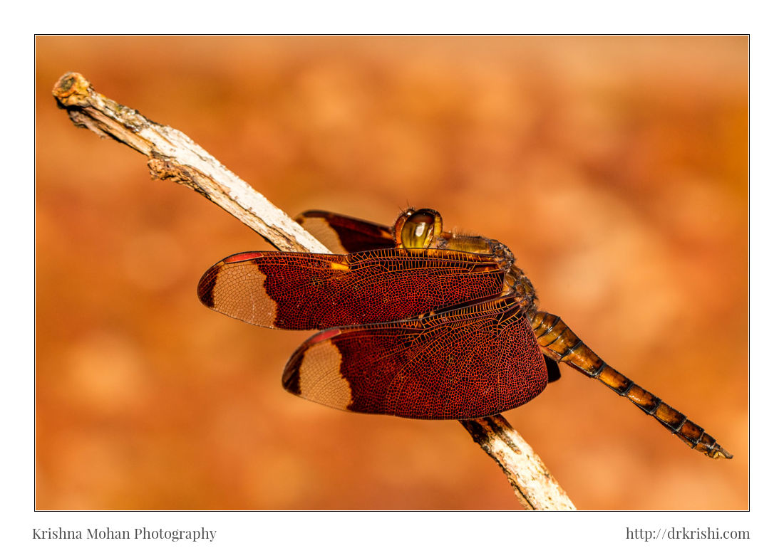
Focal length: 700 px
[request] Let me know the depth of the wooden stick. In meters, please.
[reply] About 0.069 meters.
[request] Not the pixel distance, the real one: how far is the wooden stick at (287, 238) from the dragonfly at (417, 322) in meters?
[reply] That's roughly 0.015 meters.
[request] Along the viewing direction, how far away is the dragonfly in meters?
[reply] The camera is 0.066 meters from the dragonfly.
